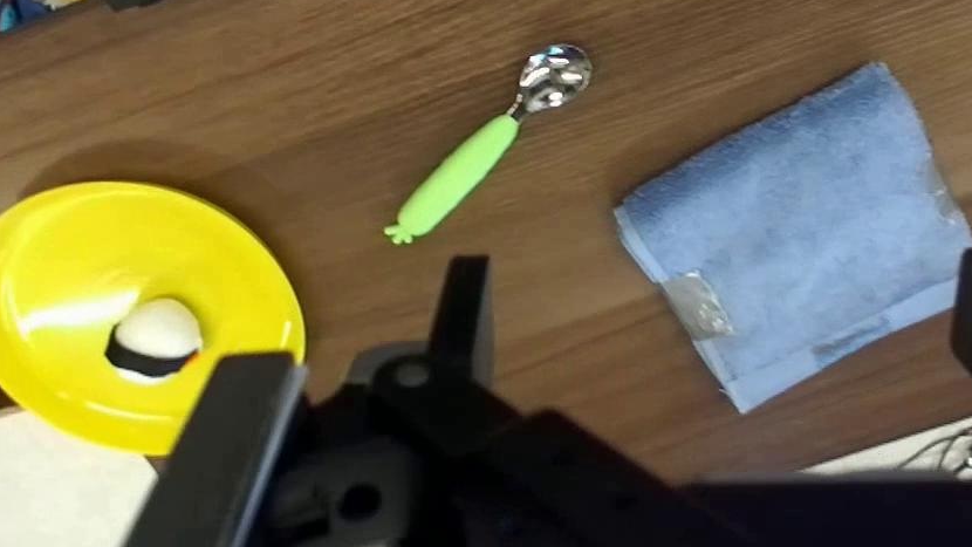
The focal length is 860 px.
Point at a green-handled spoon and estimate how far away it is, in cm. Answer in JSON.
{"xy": [555, 74], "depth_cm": 45.0}
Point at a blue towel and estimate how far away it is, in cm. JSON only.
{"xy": [799, 236], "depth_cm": 48.6}
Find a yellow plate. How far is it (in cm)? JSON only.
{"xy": [102, 247], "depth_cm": 48.1}
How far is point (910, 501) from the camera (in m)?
0.090
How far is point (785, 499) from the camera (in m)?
0.091
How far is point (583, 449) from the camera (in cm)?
9.1
